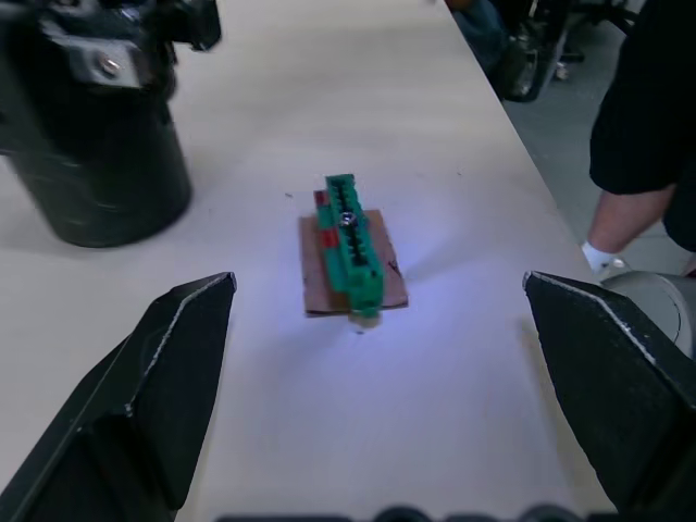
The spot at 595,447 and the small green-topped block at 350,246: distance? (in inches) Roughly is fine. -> About 3in
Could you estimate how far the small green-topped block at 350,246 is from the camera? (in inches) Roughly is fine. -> About 5in
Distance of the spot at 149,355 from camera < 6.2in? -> Yes
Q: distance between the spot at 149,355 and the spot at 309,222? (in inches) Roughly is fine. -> About 3in
